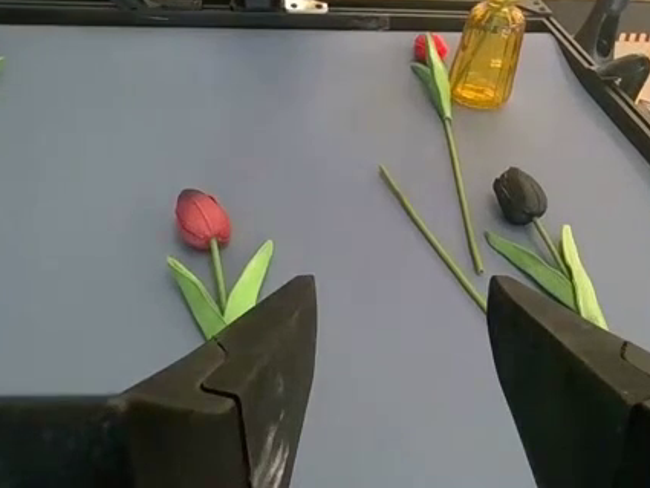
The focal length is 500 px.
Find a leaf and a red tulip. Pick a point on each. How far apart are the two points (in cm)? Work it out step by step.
Leaf: pixel (533, 266), depth ≈ 35.8 cm
Red tulip: pixel (201, 214), depth ≈ 34.0 cm
Gap in the image plane ≈ 23.7 cm
Depth gap = 35.8 − 34.0 = 1.8 cm
Straight-line distance = √(gap in the image plane² + depth gap²) = √(23.7² + 1.8²) = 23.8 cm
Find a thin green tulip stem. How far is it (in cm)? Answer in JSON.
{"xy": [384, 173], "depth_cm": 42.6}
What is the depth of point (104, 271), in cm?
33.0
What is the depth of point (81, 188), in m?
0.383
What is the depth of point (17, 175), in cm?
38.7
